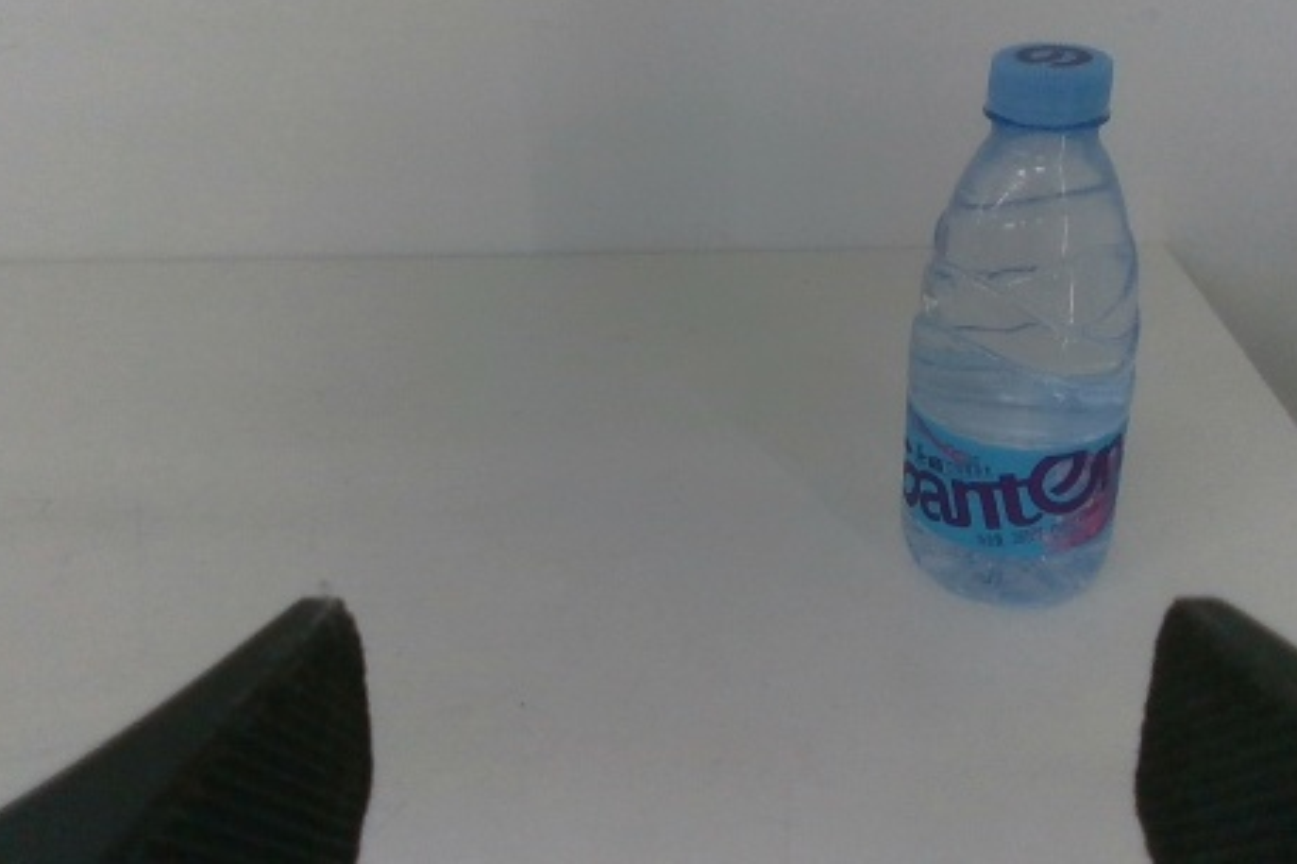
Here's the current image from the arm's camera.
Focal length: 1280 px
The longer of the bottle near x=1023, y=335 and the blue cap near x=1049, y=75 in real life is the bottle.
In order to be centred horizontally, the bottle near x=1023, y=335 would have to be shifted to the left.
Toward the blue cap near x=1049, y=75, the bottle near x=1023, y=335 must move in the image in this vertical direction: up.
